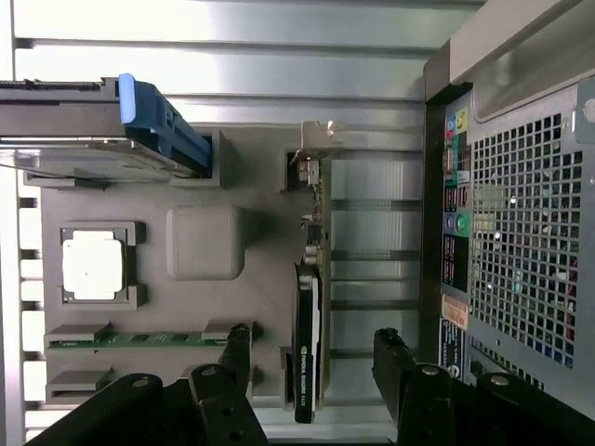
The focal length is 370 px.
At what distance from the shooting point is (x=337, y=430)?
11.53 inches

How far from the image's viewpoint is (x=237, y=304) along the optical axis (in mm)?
281

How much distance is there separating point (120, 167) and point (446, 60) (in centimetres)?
21.0

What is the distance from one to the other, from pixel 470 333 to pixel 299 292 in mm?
116

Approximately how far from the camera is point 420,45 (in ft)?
0.927

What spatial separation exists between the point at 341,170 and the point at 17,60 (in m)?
0.262

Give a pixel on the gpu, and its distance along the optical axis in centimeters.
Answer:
(307,354), 20.9 centimeters

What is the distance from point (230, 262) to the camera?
14.1 cm

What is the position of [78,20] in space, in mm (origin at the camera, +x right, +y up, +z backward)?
(-166, 157, -276)

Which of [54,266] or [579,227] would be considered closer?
[579,227]

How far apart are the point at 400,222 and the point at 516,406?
211 mm

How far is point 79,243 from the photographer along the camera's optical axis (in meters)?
0.261

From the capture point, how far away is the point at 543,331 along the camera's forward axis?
16.8cm

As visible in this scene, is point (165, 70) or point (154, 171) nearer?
point (154, 171)

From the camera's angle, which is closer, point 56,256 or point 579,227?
point 579,227

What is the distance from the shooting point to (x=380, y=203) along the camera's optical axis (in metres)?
0.288

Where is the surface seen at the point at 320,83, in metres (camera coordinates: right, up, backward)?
(0.018, 0.111, -0.282)

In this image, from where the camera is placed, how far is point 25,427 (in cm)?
28.8
